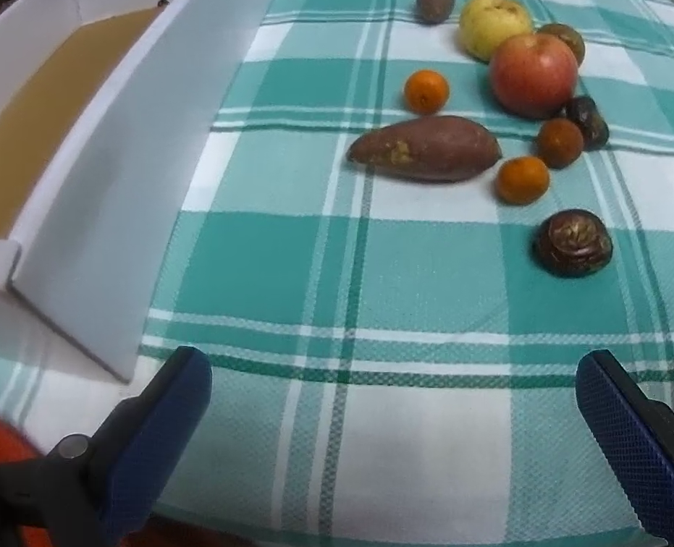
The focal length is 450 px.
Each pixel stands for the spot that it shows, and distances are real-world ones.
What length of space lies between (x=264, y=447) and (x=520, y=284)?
15.4 cm

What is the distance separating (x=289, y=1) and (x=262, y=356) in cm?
41.3

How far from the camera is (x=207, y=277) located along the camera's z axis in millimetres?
249

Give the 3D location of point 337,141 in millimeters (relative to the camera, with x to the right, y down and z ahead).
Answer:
(-1, -91, 299)

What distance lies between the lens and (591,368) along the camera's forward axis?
99mm

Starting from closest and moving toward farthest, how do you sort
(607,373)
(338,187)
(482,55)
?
(607,373) → (338,187) → (482,55)

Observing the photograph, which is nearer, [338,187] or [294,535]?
[294,535]

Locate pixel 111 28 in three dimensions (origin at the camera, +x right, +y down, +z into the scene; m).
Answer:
(-0.298, -0.297, 0.455)

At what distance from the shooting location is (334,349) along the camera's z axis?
0.218m

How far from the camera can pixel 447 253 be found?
240 mm

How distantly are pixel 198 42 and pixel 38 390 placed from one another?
249mm

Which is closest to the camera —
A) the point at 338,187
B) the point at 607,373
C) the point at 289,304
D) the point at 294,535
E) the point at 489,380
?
the point at 607,373

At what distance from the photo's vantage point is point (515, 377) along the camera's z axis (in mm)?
198

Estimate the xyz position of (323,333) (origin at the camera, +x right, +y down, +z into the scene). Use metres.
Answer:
(-0.007, 0.030, 0.224)

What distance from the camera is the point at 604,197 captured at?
0.814ft

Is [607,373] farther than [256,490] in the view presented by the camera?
No

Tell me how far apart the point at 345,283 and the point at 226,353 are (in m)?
0.072

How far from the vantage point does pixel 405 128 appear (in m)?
0.250

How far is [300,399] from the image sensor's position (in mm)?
207

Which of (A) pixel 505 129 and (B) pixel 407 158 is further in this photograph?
(A) pixel 505 129

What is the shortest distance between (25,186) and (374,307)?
305 millimetres

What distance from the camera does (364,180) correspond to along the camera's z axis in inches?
10.89
